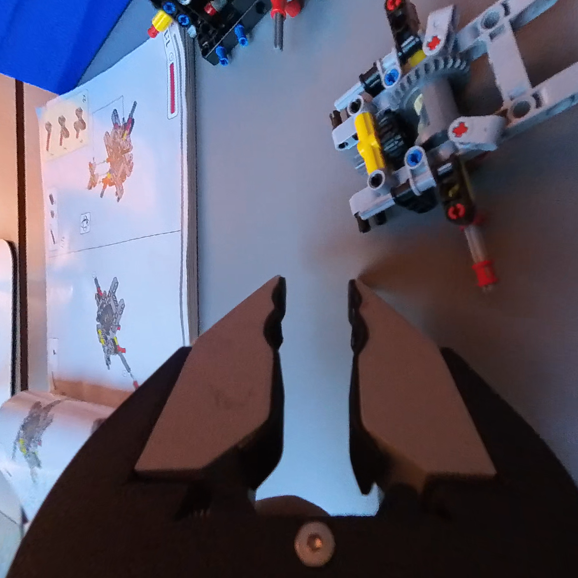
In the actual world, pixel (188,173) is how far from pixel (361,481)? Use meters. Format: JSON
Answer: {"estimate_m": 0.196}
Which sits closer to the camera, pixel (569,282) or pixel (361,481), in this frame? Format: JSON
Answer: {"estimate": "pixel (569,282)"}
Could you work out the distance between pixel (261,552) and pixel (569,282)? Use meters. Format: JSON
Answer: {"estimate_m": 0.125}
